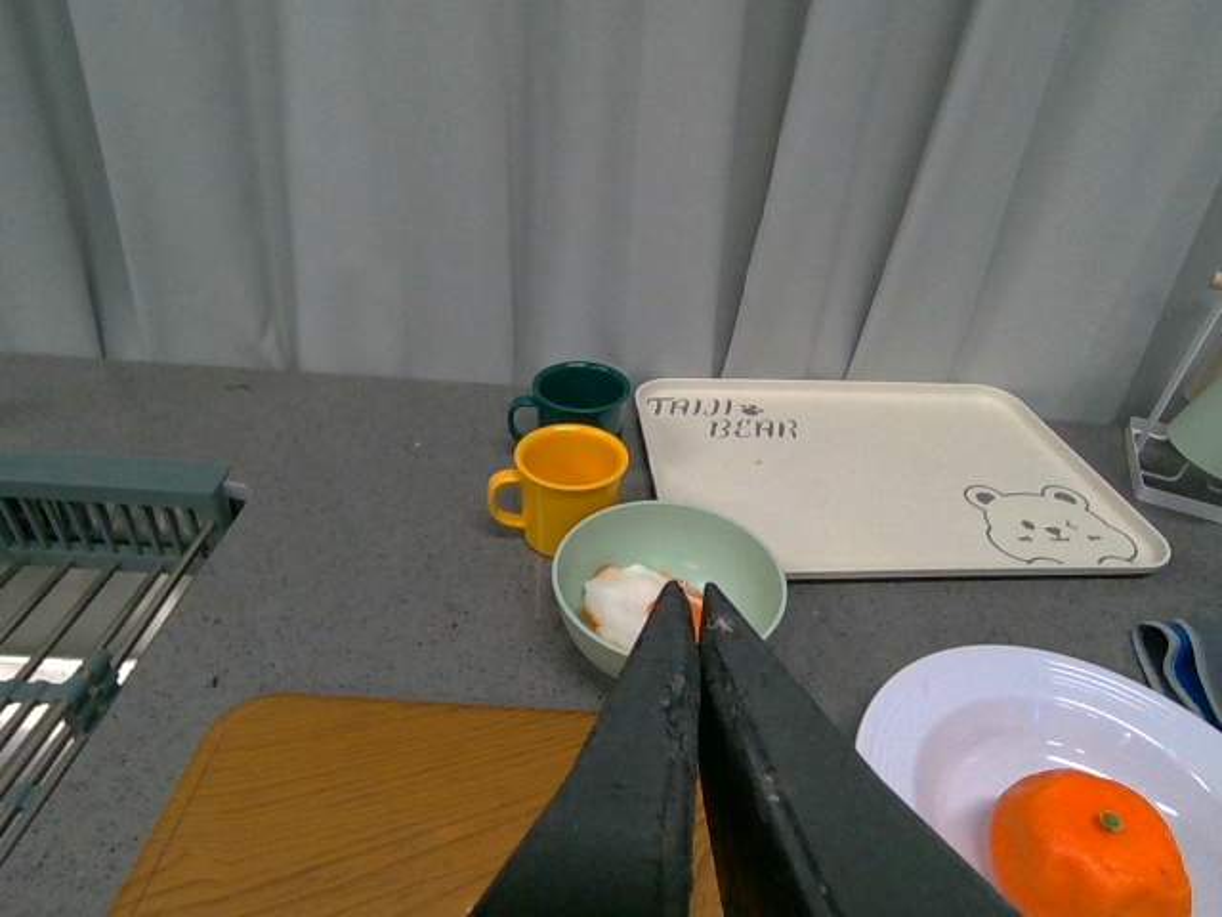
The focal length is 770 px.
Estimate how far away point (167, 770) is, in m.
0.376
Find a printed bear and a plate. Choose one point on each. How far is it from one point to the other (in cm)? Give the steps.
Printed bear: at (1051, 526), depth ≈ 58.9 cm
Plate: at (863, 478), depth ≈ 62.5 cm
Gap across the image ≈ 14.0 cm
Depth gap = 62.5 - 58.9 = 3.6 cm
Total distance = √(gap across the image² + depth gap²) = √(14.0² + 3.6²) = 14.5 cm
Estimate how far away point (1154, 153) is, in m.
0.603
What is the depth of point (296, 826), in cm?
34.4
